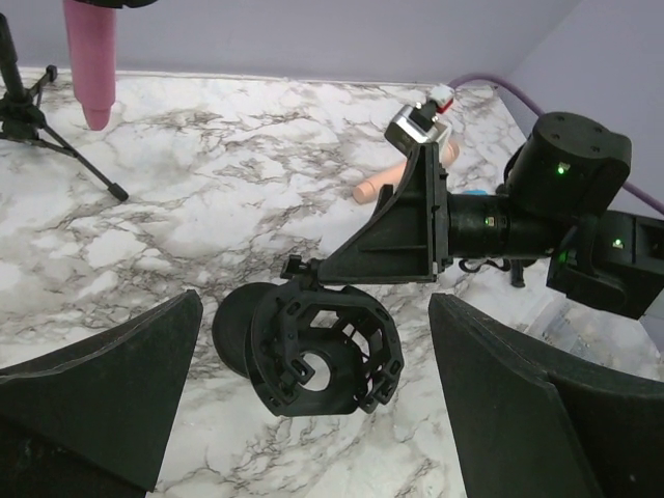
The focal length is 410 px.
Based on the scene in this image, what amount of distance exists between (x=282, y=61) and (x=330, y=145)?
0.507 feet

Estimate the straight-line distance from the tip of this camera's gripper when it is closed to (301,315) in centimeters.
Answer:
12.3

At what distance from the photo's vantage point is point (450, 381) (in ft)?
0.409

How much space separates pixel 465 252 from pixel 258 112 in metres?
0.407

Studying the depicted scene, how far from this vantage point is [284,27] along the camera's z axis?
0.585m

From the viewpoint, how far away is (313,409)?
268mm

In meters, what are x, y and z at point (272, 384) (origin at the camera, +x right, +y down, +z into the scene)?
(-0.039, 0.080, 0.250)

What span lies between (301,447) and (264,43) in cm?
54.7

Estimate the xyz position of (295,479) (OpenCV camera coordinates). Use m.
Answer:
(-0.040, 0.228, 0.408)

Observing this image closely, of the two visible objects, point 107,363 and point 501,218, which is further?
point 501,218

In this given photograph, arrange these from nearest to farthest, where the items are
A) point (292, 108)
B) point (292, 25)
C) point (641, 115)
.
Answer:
1. point (292, 25)
2. point (292, 108)
3. point (641, 115)

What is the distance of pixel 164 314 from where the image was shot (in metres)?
0.119

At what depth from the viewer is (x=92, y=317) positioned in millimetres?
397

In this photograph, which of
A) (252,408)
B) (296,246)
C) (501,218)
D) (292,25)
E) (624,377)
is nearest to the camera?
(624,377)

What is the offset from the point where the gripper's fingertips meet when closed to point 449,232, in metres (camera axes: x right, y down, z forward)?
(0.098, -0.036, 0.175)

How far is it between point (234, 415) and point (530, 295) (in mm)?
512

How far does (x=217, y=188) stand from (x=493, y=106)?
0.679 m

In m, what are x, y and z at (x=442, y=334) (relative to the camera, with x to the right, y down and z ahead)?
(0.035, 0.026, 0.133)

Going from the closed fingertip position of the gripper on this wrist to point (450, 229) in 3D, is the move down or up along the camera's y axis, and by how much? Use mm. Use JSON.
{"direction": "up", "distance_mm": 38}

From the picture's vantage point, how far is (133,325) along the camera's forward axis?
110 millimetres

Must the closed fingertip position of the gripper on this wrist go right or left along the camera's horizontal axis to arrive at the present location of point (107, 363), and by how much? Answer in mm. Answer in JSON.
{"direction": "left", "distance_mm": 43}

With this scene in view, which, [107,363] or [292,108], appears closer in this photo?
[107,363]

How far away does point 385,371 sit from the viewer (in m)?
0.275

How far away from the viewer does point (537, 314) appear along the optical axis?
661mm

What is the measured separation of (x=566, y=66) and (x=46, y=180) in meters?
0.942

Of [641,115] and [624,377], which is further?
[641,115]

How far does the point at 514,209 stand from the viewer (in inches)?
12.75
